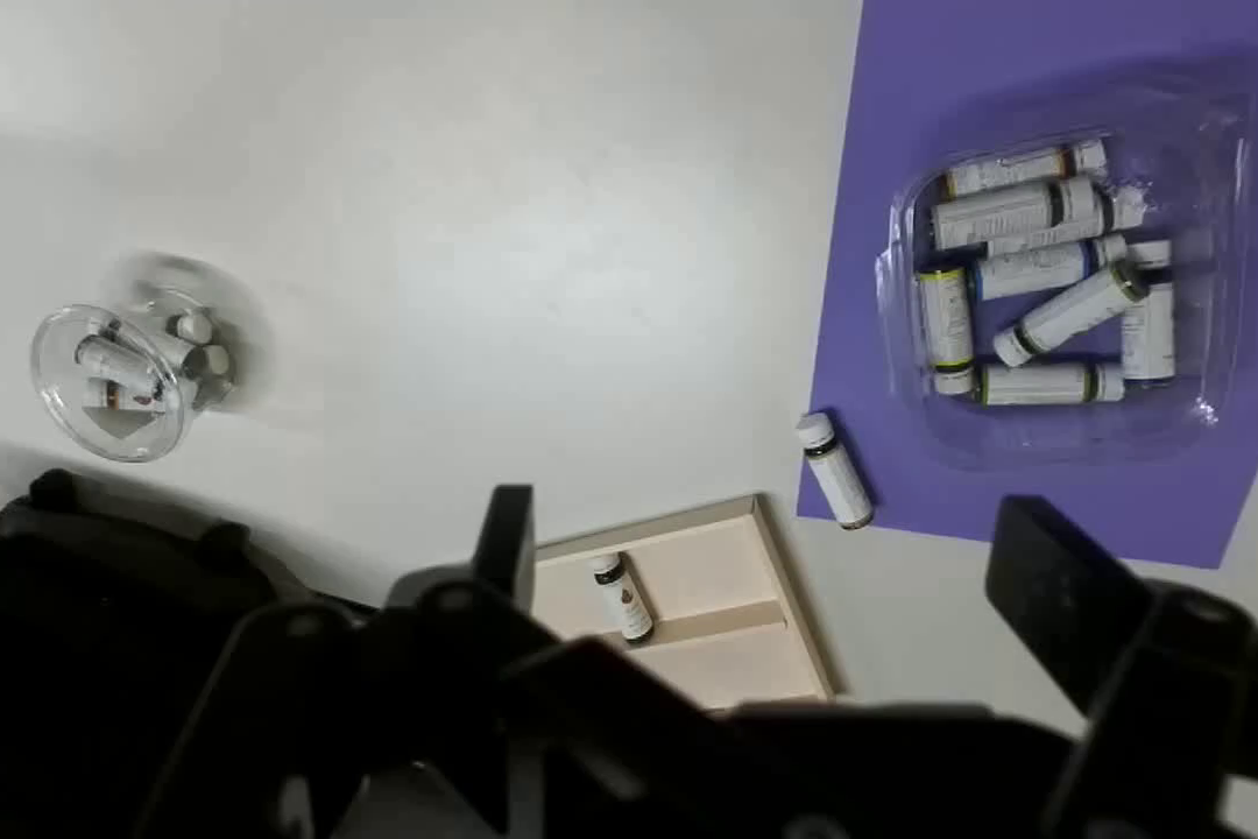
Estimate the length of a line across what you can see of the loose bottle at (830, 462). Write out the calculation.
Actual size ≈ 8.5 cm
Edge pixels: (806, 413), (862, 527)
Apparent size = √((862 − 806)² + (527 − 413)²) = 127 px
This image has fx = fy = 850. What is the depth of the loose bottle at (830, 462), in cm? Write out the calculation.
Depth = focal length × actual size / apparent size = 850 × 8.5 / 127 = 56.9 cm
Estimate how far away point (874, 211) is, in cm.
49.2
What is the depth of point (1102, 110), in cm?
44.4
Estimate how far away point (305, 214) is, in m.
0.577
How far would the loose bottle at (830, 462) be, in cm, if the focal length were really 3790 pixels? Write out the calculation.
Depth = focal length × actual size / apparent size = 3790 × 8.5 / 127 = 253.7 cm
